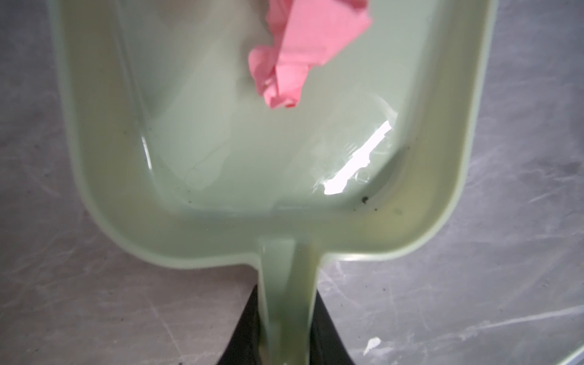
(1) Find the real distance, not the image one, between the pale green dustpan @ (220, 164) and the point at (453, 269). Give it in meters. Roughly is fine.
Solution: 0.13 m
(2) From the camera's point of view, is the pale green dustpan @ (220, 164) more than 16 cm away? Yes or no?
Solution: No
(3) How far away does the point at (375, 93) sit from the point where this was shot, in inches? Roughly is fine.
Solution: 3 in
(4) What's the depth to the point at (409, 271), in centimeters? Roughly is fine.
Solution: 11 cm
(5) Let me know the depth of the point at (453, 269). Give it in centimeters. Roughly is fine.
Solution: 11 cm
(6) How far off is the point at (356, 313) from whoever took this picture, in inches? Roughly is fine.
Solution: 4 in
